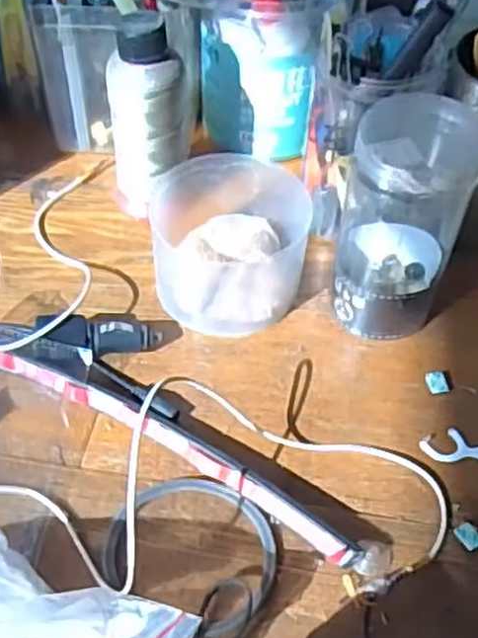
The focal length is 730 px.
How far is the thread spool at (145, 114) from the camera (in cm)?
48.2
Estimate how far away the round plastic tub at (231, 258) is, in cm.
46.5
